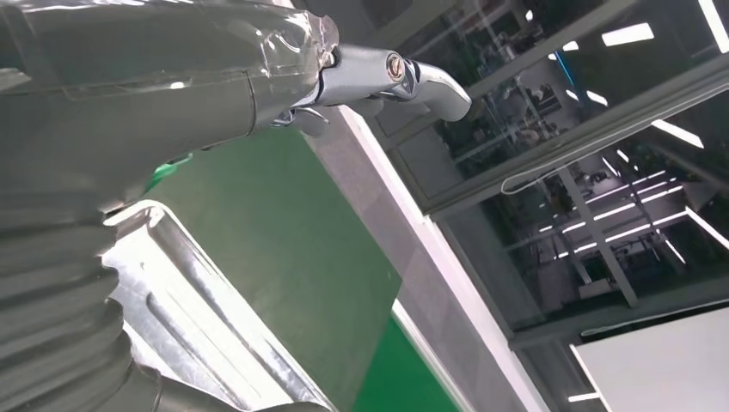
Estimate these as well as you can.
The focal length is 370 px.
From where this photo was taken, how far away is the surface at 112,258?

Approximately 30.7cm.

